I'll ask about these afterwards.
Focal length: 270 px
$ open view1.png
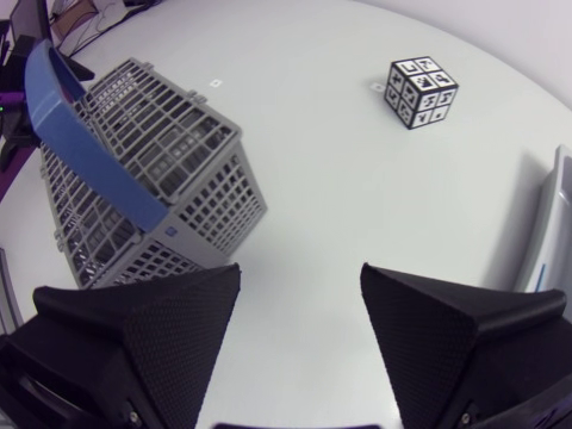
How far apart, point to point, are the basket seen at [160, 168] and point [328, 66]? about 30.0 centimetres
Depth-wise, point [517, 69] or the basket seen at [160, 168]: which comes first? the basket seen at [160, 168]
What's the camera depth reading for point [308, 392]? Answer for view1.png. about 19.6 centimetres
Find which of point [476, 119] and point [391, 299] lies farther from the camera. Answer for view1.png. point [476, 119]
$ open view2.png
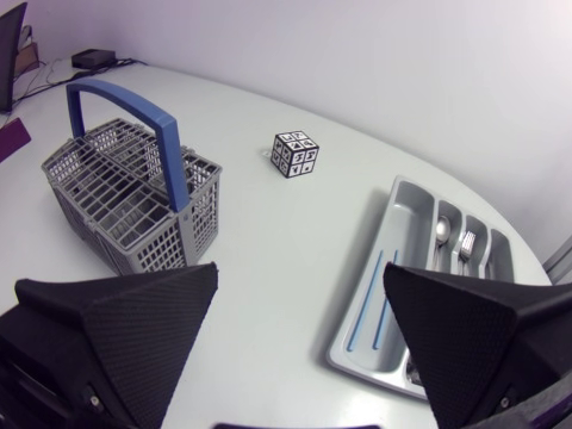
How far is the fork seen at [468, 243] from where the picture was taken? about 42.7 centimetres
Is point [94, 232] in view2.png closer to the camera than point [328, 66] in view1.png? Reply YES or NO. YES
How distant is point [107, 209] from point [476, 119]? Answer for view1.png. about 41.0 centimetres
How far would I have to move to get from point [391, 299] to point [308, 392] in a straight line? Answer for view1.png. about 16.9 centimetres
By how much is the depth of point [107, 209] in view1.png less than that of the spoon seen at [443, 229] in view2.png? 28.6 centimetres
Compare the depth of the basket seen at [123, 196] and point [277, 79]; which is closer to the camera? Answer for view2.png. the basket seen at [123, 196]
